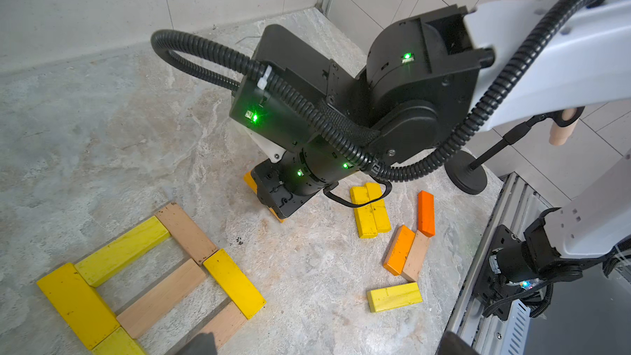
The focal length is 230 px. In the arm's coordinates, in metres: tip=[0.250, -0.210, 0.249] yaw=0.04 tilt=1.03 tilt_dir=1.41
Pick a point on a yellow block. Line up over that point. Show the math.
Yellow block: at (78, 303)
Spot straight below the gripper: (266, 349)
Offset right in the picture ≈ -0.199 m
Offset up in the picture ≈ 0.038 m
Picture right, in the arm's axes = (cos(yaw), sin(yaw)) = (cos(0.04), sin(0.04)) = (0.999, 0.040)
Picture up, in the arm's axes = (-sin(yaw), cos(yaw)) = (-0.040, 0.999)
Move = offset right * picture right + offset up * picture up = -0.199 * (0.999, 0.040) + 0.038 * (-0.040, 0.999) = (-0.200, 0.030) m
Goal = tip + move = (0.250, -0.210) + (-0.200, 0.030) = (0.050, -0.180) m
Length of the move = sqrt((-0.200)^2 + 0.030^2) = 0.202 m
Lined up before moving (within 0.02 m)? 0.202 >= 0.02, so no
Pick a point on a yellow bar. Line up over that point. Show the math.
Yellow bar: at (246, 296)
Spot straight below the gripper: (266, 349)
Offset right in the picture ≈ -0.033 m
Offset up in the picture ≈ 0.053 m
Picture right, in the arm's axes = (cos(yaw), sin(yaw)) = (cos(0.04), sin(0.04)) = (0.999, 0.040)
Picture up, in the arm's axes = (-sin(yaw), cos(yaw)) = (-0.040, 0.999)
Move = offset right * picture right + offset up * picture up = -0.033 * (0.999, 0.040) + 0.053 * (-0.040, 0.999) = (-0.035, 0.052) m
Goal = tip + move = (0.250, -0.210) + (-0.035, 0.052) = (0.215, -0.158) m
Length of the move = sqrt((-0.035)^2 + 0.052^2) = 0.063 m
Lined up before moving (within 0.02 m)? 0.063 >= 0.02, so no
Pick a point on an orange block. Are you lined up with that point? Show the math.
Orange block: at (425, 198)
Spot straight below the gripper: (266, 349)
Offset right in the picture ≈ 0.287 m
Offset up in the picture ≈ 0.247 m
Picture right, in the arm's axes = (cos(yaw), sin(yaw)) = (cos(0.04), sin(0.04)) = (0.999, 0.040)
Picture up, in the arm's axes = (-sin(yaw), cos(yaw)) = (-0.040, 0.999)
Move = offset right * picture right + offset up * picture up = 0.287 * (0.999, 0.040) + 0.247 * (-0.040, 0.999) = (0.277, 0.258) m
Goal = tip + move = (0.250, -0.210) + (0.277, 0.258) = (0.527, 0.048) m
Length of the move = sqrt(0.277^2 + 0.258^2) = 0.379 m
Lined up (within 0.02 m)? 0.379 >= 0.02, so no
